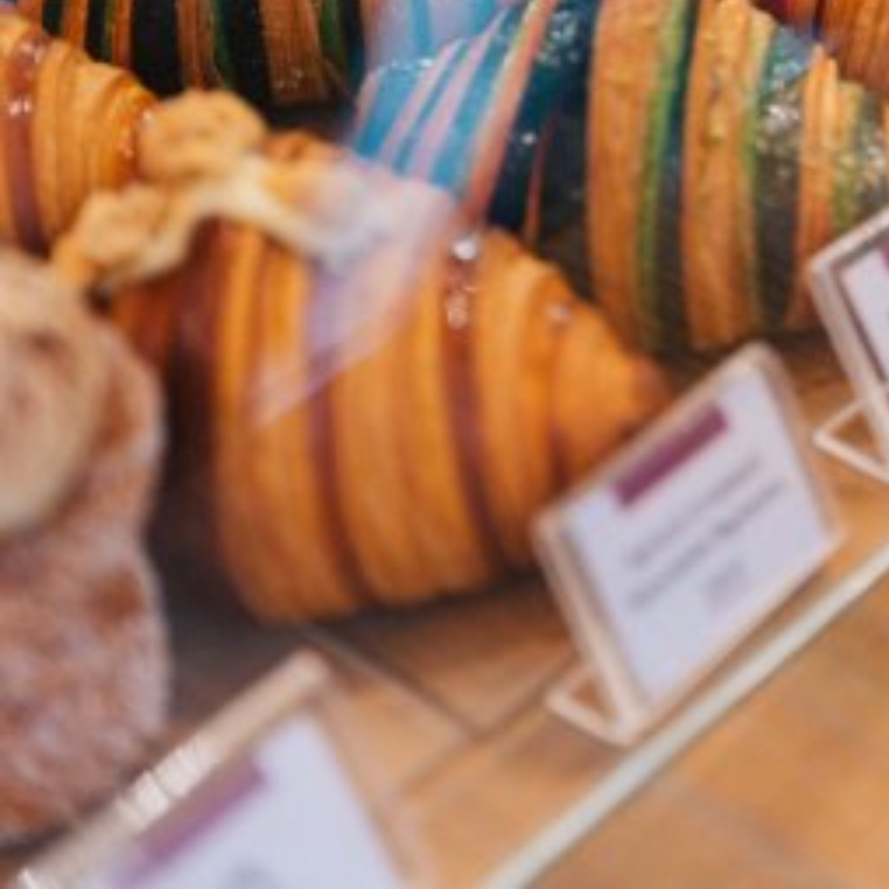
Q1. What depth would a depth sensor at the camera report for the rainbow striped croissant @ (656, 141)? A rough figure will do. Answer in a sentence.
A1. The rainbow striped croissant @ (656, 141) has a depth from the camera of 0.88 meters.

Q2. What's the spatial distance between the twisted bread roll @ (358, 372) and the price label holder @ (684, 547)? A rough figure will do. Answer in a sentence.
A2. In the real scene, the twisted bread roll @ (358, 372) and the price label holder @ (684, 547) are separated by 0.08 meters, point to point.

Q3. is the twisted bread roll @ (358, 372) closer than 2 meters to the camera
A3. yes

